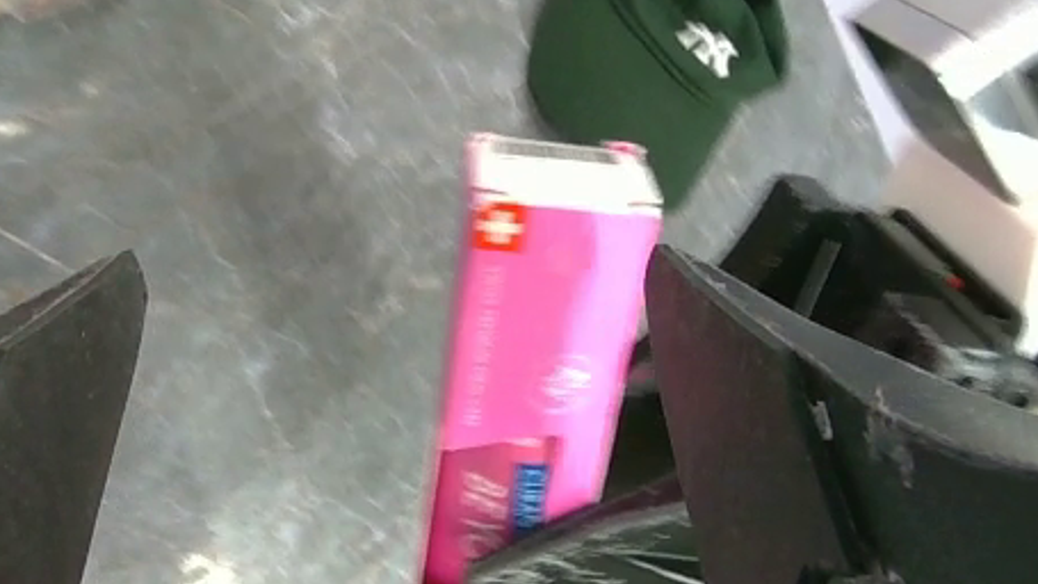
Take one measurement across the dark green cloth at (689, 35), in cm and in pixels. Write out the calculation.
True size: about 15.2 cm
Edges: (545, 1), (785, 58)
Size in pixels = sqrt((785 - 545)^2 + (58 - 1)^2) = 247 px
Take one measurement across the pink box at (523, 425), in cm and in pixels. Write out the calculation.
True size: about 3.7 cm
Edges: (442, 416), (610, 436)
Size in pixels = sqrt((610 - 442)^2 + (436 - 416)^2) = 169 px
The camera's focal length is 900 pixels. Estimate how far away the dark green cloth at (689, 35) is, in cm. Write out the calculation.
Depth = focal length * true size / size in pixels = 900 * 15.2 / 247 = 55.4 cm
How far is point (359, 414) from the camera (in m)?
0.420
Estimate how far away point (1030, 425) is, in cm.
7.7
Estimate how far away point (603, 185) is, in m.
0.175
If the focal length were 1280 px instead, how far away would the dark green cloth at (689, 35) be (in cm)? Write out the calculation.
Depth = focal length * true size / size in pixels = 1280 * 15.2 / 247 = 78.8 cm
